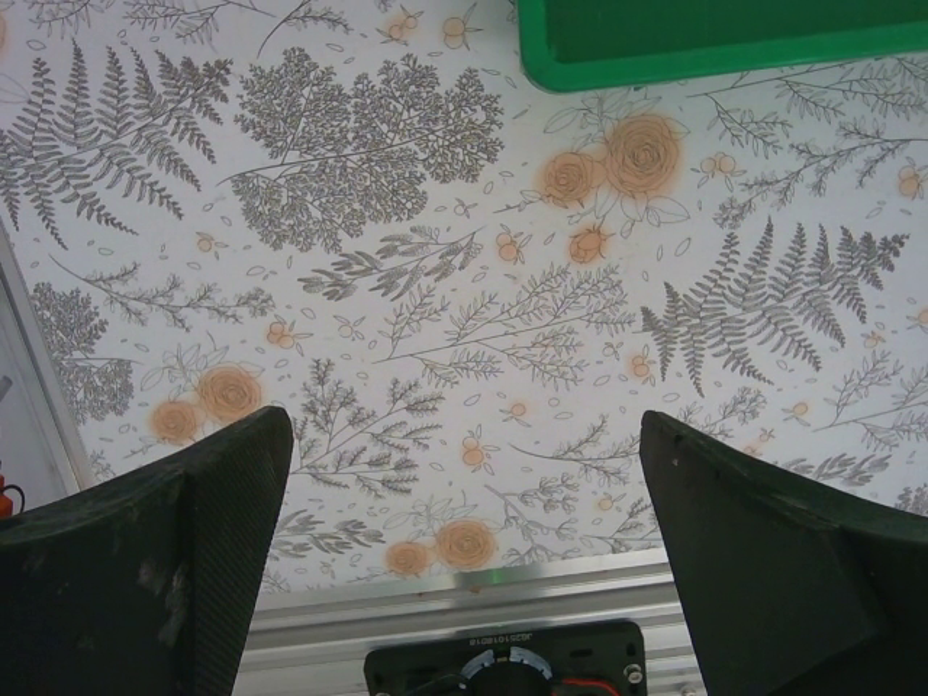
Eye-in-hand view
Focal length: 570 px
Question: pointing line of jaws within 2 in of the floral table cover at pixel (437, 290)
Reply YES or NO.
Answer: NO.

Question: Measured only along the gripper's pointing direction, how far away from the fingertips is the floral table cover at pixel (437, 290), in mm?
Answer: 161

